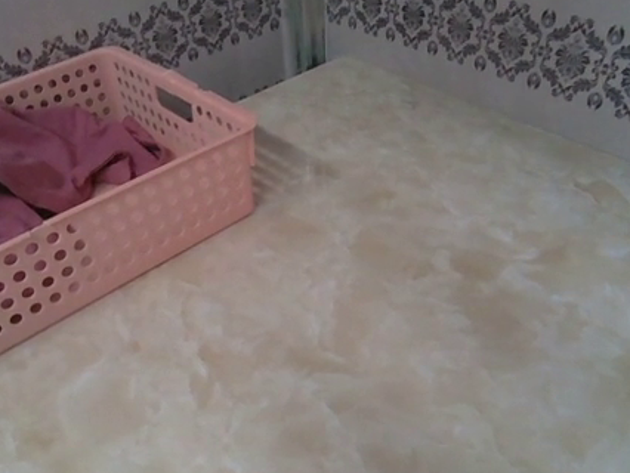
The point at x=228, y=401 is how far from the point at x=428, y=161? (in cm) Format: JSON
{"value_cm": 30.3}

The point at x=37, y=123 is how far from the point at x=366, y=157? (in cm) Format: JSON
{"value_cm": 30.9}

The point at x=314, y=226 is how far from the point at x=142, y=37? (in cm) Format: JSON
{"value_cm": 31.1}

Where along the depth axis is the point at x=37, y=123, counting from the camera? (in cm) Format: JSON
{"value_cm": 53.8}

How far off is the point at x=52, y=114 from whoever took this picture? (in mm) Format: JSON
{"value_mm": 553}

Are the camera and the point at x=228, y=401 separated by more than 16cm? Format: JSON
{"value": true}

